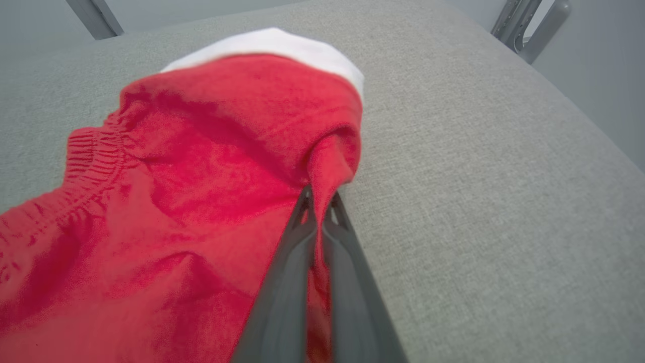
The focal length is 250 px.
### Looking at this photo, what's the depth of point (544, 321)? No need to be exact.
About 12 cm

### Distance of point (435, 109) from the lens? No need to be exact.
About 18 cm

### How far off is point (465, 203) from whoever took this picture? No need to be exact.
About 15 cm

